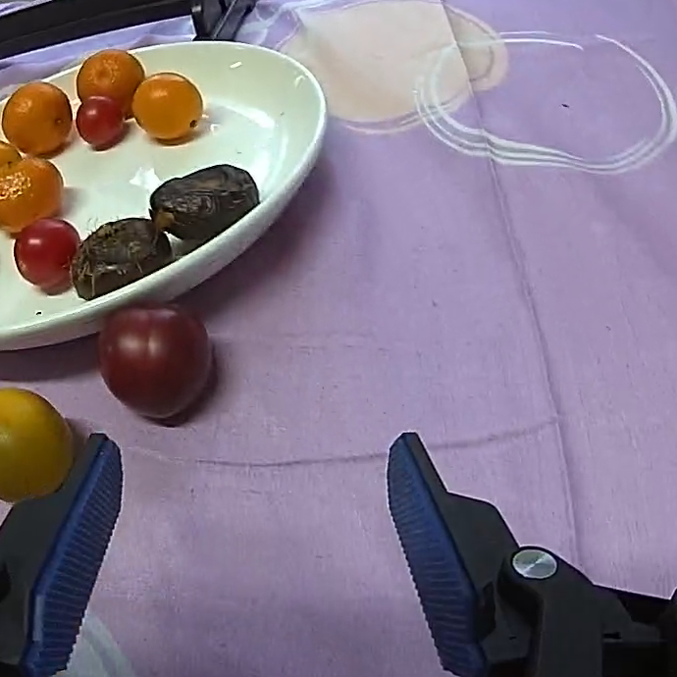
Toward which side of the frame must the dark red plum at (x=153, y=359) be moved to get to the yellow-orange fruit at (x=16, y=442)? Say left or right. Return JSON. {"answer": "left"}
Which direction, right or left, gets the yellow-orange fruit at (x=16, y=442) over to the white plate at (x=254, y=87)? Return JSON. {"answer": "right"}
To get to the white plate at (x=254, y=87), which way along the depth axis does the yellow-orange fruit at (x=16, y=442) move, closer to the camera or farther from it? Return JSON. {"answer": "farther"}
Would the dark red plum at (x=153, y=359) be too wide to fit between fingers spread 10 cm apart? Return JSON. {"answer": false}
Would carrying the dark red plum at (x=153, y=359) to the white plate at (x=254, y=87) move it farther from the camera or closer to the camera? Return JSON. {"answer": "farther"}
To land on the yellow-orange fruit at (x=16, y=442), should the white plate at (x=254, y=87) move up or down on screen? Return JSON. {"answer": "down"}
